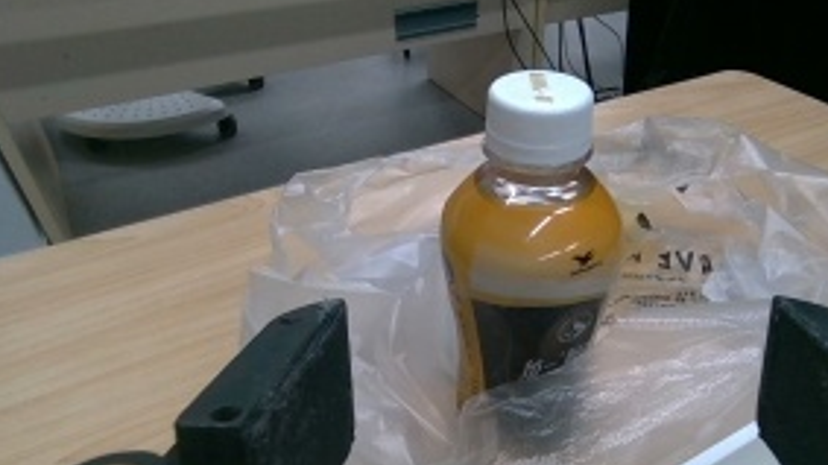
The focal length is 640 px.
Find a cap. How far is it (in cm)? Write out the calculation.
Pixel: (539, 103)
Opposite edges: (487, 118), (592, 118)
Apparent size = 592 - 487 = 105 px
Physical size ≈ 2.9 cm
Depth = focal length × physical size / apparent size = 640 × 2.9 / 105 = 17.7 cm
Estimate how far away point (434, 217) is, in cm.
34.1
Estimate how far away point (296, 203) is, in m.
0.268
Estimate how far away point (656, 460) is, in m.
0.184
